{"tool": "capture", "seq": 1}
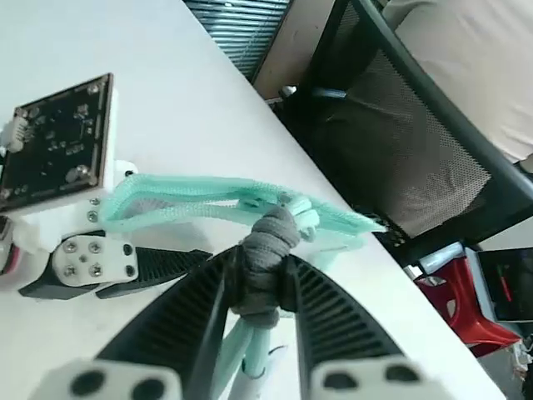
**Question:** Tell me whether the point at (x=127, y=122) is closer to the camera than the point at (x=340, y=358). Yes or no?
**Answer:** no

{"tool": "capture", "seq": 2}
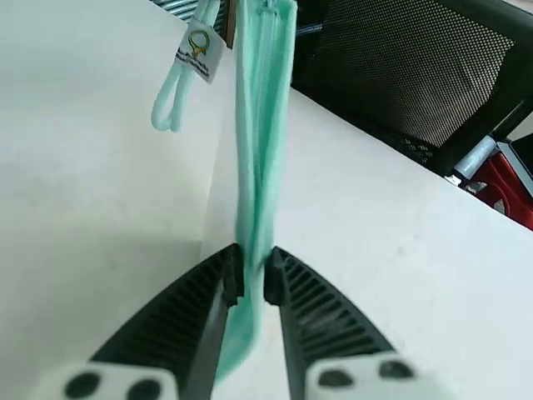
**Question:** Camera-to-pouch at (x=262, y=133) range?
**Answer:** 0.147 m

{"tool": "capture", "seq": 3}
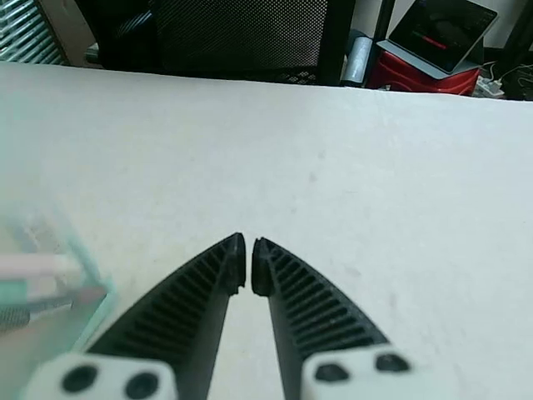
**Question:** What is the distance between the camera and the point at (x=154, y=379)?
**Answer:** 0.074 m

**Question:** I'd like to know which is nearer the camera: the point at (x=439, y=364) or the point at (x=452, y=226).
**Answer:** the point at (x=439, y=364)

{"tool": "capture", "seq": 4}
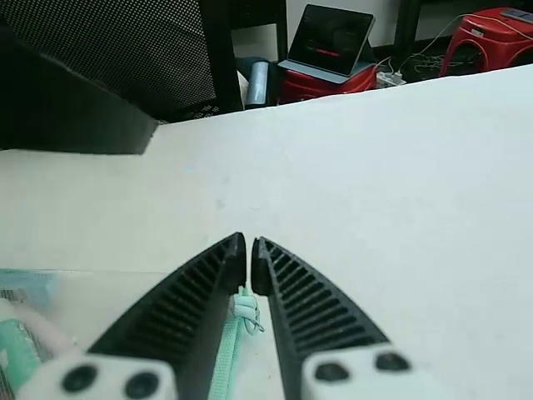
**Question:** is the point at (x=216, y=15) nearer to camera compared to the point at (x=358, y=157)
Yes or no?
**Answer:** no

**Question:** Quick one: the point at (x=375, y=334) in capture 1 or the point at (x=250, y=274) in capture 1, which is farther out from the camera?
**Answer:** the point at (x=250, y=274) in capture 1

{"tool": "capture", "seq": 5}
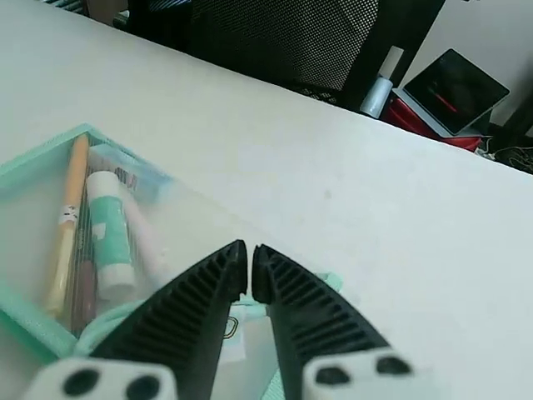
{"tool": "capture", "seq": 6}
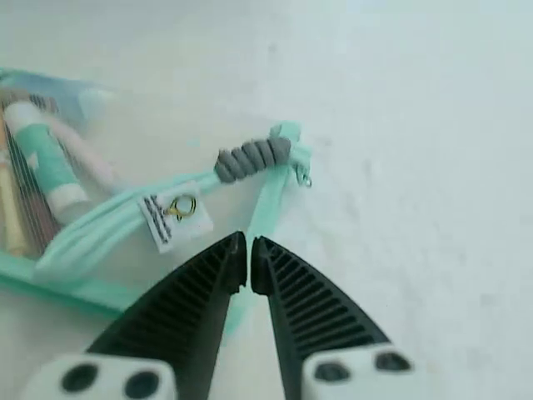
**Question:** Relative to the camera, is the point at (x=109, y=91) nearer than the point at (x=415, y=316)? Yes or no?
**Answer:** no

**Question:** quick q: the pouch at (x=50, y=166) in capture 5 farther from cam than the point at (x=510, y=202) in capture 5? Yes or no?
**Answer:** no

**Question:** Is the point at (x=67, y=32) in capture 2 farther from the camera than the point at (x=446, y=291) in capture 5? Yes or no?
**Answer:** yes

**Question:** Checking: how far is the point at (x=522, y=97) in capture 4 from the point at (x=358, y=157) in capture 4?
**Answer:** 0.210 m

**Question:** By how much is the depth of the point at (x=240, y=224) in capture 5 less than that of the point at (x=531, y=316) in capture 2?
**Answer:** 0.077 m

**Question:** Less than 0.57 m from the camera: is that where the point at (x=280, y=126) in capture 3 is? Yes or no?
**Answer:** yes

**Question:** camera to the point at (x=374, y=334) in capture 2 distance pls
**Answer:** 0.089 m

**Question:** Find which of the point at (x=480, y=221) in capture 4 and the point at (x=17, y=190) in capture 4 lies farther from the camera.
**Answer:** the point at (x=17, y=190) in capture 4

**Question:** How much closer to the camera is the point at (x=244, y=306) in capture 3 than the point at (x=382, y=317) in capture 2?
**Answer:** 0.064 m

